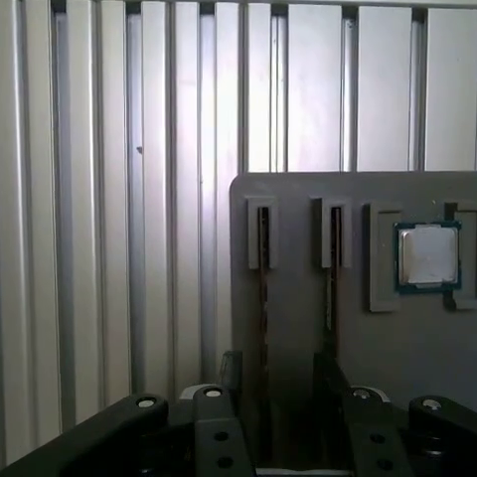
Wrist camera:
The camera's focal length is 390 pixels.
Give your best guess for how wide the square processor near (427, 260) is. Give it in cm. approximately 3.4 centimeters
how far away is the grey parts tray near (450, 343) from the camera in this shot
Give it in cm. approximately 22.0 centimeters
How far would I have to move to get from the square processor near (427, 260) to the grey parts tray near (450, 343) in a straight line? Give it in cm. approximately 5.4 centimeters
